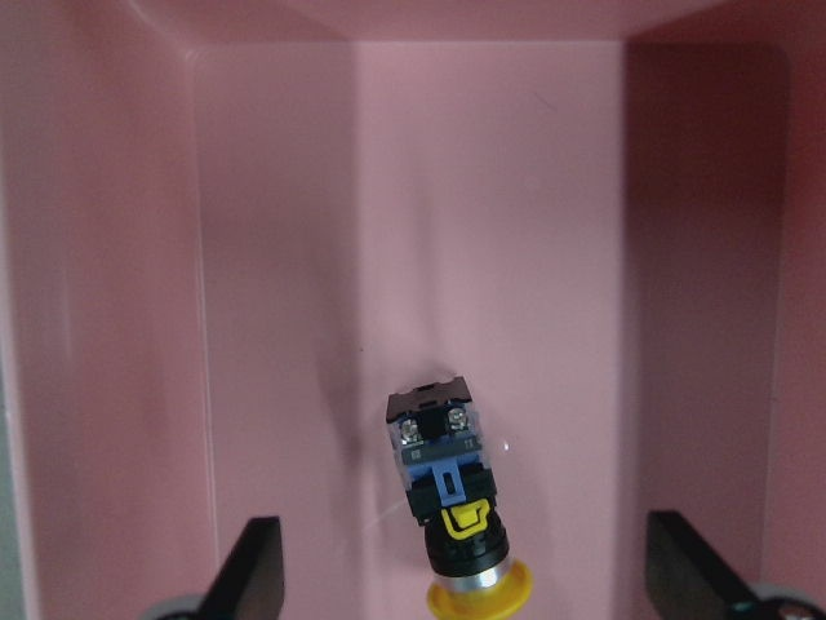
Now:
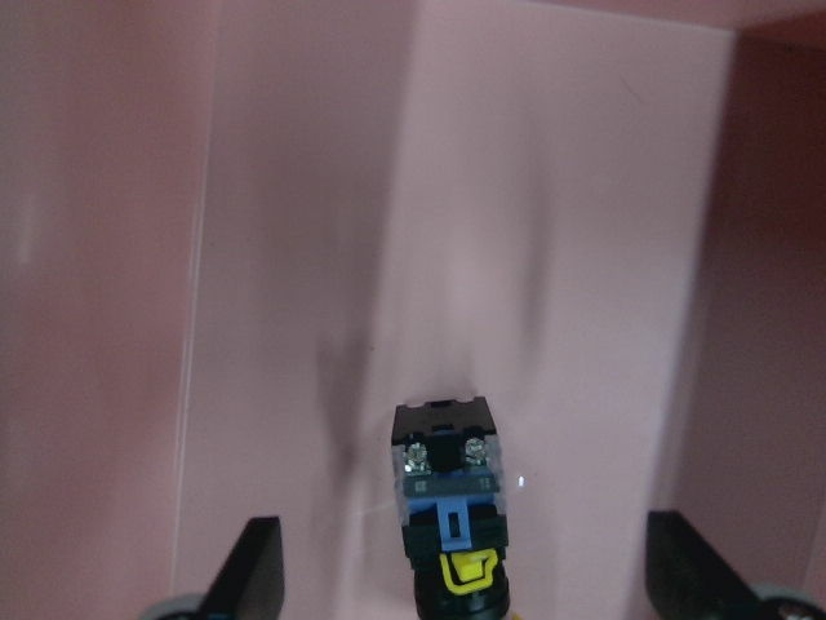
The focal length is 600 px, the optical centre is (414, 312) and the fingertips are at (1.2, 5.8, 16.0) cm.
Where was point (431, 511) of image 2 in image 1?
[429, 475]
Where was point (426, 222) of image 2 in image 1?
[391, 238]
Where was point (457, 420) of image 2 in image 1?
[440, 396]
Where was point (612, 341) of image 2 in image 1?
[563, 314]
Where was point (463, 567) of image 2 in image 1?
[461, 516]
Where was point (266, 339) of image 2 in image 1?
[269, 354]
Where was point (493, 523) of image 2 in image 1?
[481, 477]
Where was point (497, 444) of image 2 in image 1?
[474, 410]
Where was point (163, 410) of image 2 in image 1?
[190, 428]
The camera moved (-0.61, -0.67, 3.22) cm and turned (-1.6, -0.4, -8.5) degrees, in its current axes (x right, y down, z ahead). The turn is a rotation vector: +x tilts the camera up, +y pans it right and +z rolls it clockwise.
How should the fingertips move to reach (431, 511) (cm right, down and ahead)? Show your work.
Same point in image 1: (429, 475)
Lens distortion: small
With the camera's turn undone = (429, 475) rotated by (1.6, 0.4, 8.5) degrees = (410, 458)
Disparity in y = 458 − 511 = -53 px
Pixels from centre = 458 − 312 = 146 px
Depth = (focal length × move down − pixels from centre × move ahead) / disparity = (600 × (-0.67) − 146 × 3.22) / (-53) = (-402 − 470.12) / (-53) = -872.12 / (-53) = 16.5 cm
Right of the camera = (x − centre x) × depth / focal length = (431 − 414) × 16.5 / 600 = 0.5 cm
Down from the camera = (y − centre y) × depth / focal length = (511 − 312) × 16.5 / 600 = 5.5 cm
Offset = (right, down, depth) − fingertips = (0.5, 5.5, 16.5) − (1.2, 5.8, 16.0) = (-0.7, -0.3, 0.5) cm
Is that point where the fingertips would close? yes
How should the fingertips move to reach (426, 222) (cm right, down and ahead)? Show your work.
Same point in image 1: (391, 238)
Lens distortion: small
With the camera's turn undone = (391, 238) rotated by (1.6, 0.4, 8.5) degrees = (408, 219)
Disparity in x = 408 − 426 = -18 px
Pixels from centre = 408 − 414 = -6 px
Depth = (focal length × move right − pixels from centre × move ahead) / disparity = (600 × (-0.61) − (-6) × 3.22) / (-18) = (-366 − (-19.32)) / (-18) = -346.68 / (-18) = 19.3 cm
Right of the camera = (x − centre x) × depth / focal length = (426 − 414) × 19.3 / 600 = 0.4 cm
Down from the camera = (y − centre y) × depth / focal length = (222 − 312) × 19.3 / 600 = -2.9 cm
Offset = (right, down, depth) − fingertips = (0.4, -2.9, 19.3) − (1.2, 5.8, 16.0) = (-0.8, -8.7, 3.3) cm
Is that point where the fingertips would close? no
